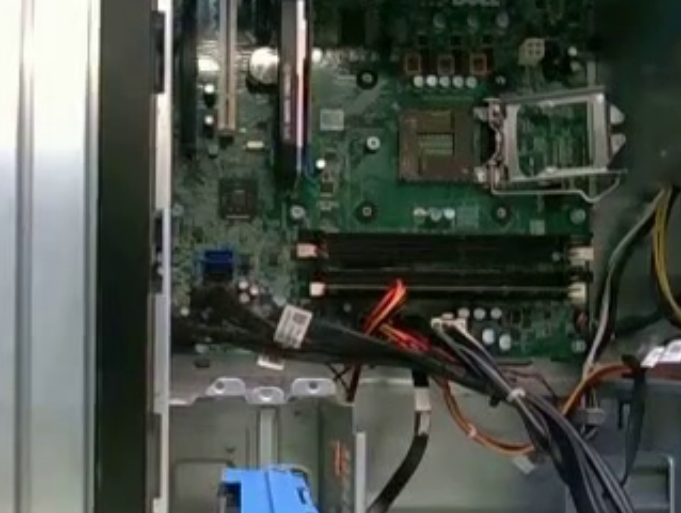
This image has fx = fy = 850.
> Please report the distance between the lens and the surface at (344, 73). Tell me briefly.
49.2 centimeters.
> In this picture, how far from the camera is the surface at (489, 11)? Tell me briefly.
The surface at (489, 11) sits about 50.7 centimeters away.
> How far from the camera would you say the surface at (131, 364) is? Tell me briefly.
Looks like 30.2 centimeters.
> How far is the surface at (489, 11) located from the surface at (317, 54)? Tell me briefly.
~10.0 centimeters
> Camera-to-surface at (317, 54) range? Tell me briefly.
I'd say 49.1 centimeters.
